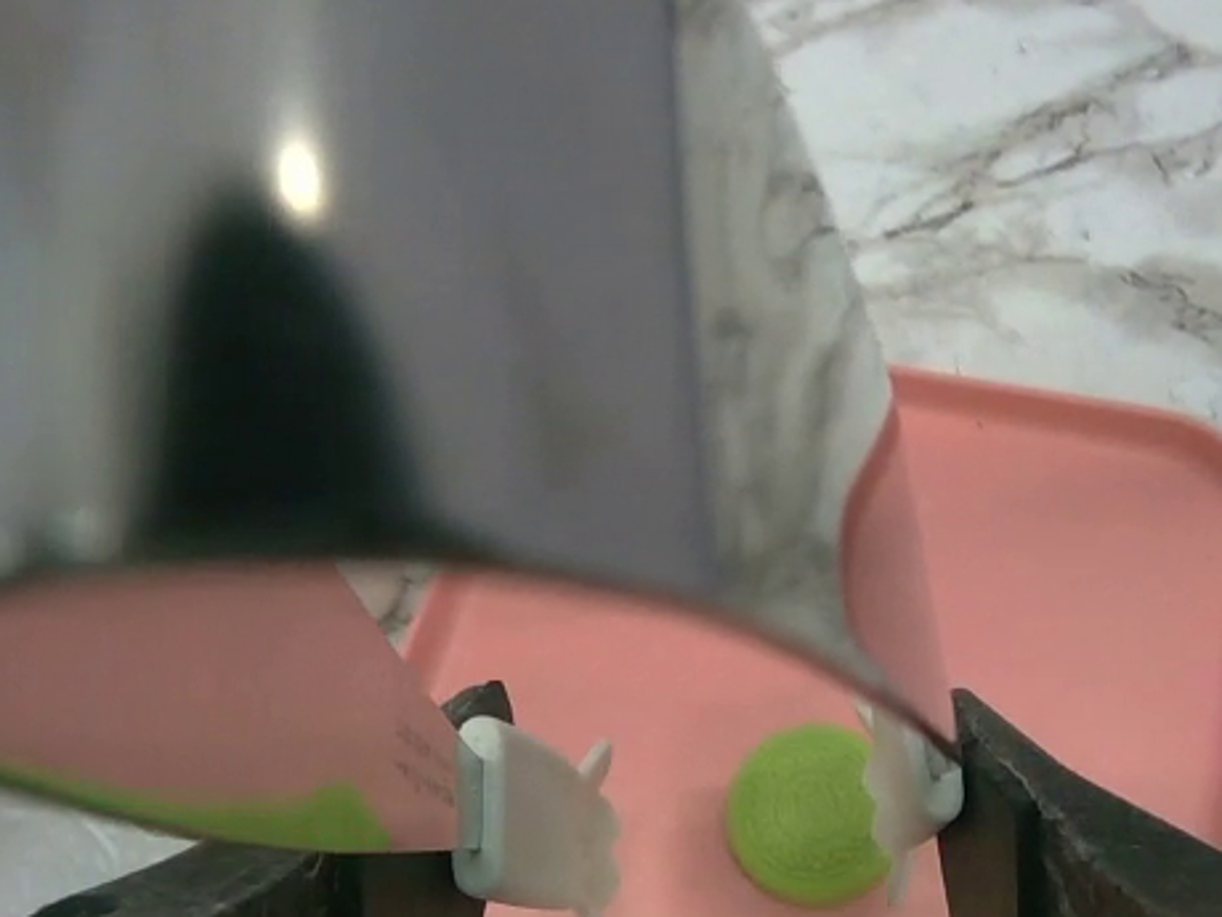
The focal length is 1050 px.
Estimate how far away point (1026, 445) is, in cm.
29.7
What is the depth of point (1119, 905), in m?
0.07
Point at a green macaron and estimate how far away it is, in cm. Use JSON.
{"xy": [798, 814], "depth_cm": 26.3}
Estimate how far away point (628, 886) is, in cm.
26.4
